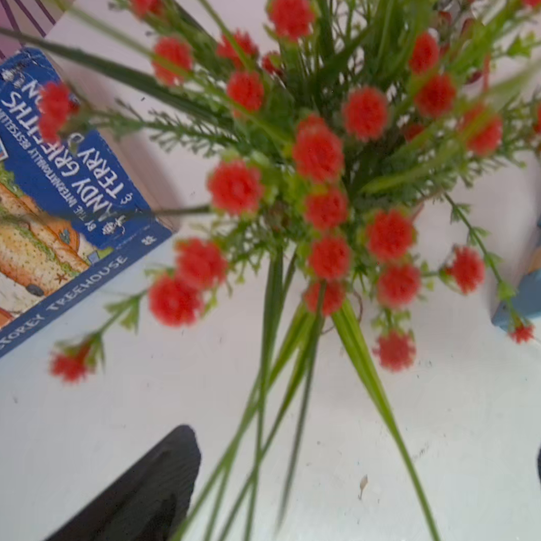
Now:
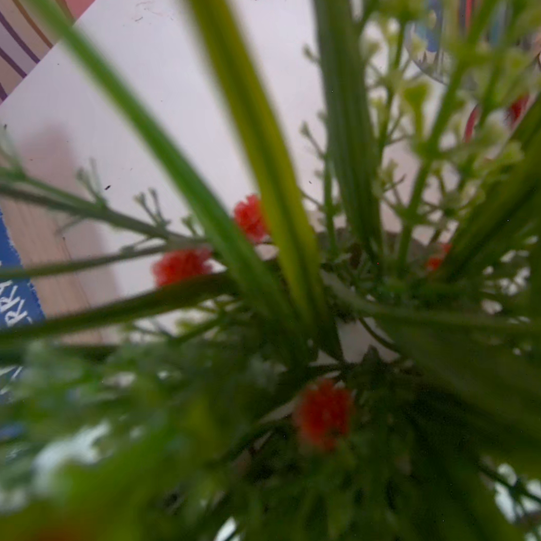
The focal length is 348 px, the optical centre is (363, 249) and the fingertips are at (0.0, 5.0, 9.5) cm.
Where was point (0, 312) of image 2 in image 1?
[89, 169]
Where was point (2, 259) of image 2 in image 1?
[84, 134]
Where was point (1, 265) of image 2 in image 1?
[84, 138]
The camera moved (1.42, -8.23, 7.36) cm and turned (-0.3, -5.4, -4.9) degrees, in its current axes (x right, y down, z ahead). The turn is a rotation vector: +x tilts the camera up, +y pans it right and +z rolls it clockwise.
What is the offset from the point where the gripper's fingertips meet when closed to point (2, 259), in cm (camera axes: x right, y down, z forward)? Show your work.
In image 1: (84, 134)
Lens distortion: small
Corrected for the turn = (84, 134) rotated by (0.3, 5.4, 4.9) degrees = (144, 119)
Parallax in x = 144 - 2 = 142 px
Pixels from centre = 144 - 363 = -219 px
Depth = (focal length · move right - pixels from centre · move ahead) / parallax = (348 · 1.42 - (-219) · 7.36) / 142 = (494.16 - (-1611.84)) / 142 = 2106 / 142 = 14.8 cm
Right of the camera = (x - centre x) · depth / focal length = (2 - 363) · 14.8 / 348 = -15.4 cm
Down from the camera = (y - centre y) · depth / focal length = (259 - 249) · 14.8 / 348 = 0.4 cm
From the fingertips = (right, down, depth) - fingertips = (-15.4, 0.4, 14.8) - (0.0, 5.0, 9.5) = (-15.4, -4.6, 5.3) cm
Is that point where the fingertips would close? no
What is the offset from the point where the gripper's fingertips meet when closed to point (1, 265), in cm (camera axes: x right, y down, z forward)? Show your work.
In image 1: (84, 138)
Lens distortion: small
Corrected for the turn = (84, 138) rotated by (0.3, 5.4, 4.9) degrees = (143, 123)
Parallax in x = 143 - 1 = 142 px
Pixels from centre = 143 - 363 = -220 px
Depth = (focal length · move right - pixels from centre · move ahead) / parallax = (348 · 1.42 - (-220) · 7.36) / 142 = (494.16 - (-1619.2)) / 142 = 2113.36 / 142 = 14.9 cm
Right of the camera = (x - centre x) · depth / focal length = (1 - 363) · 14.9 / 348 = -15.5 cm
Down from the camera = (y - centre y) · depth / focal length = (265 - 249) · 14.9 / 348 = 0.7 cm
From the fingertips = (right, down, depth) - fingertips = (-15.5, 0.7, 14.9) - (0.0, 5.0, 9.5) = (-15.5, -4.3, 5.4) cm
Is that point where the fingertips would close? no
